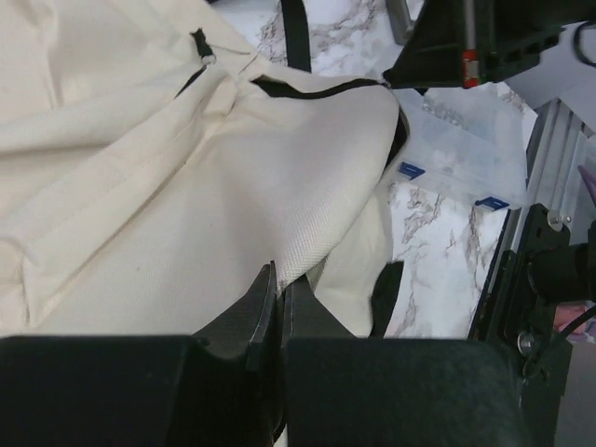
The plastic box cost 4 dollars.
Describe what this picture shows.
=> A cream-coloured fabric item with black trim is spread over a white marble-patterned surface, with a black gripper holding or touching it from below. A clear plastic box with blue latches sits behind it, and other dark robotic hardware is visible on the right.
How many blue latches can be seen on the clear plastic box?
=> Two
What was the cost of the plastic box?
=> The plastic box cost 4 dollars.
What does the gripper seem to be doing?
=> Handling a cream fabric item
Need depth of the point at (x=120, y=316) from the camera. (Unit: cm)
=> approx. 24.2 centimeters
Report the depth value at the point at (x=507, y=164). (Unit: cm)
=> approx. 43.1 centimeters
Estimate the camera's range to the bag near (x=186, y=177). (Unit: cm)
=> approx. 28.4 centimeters
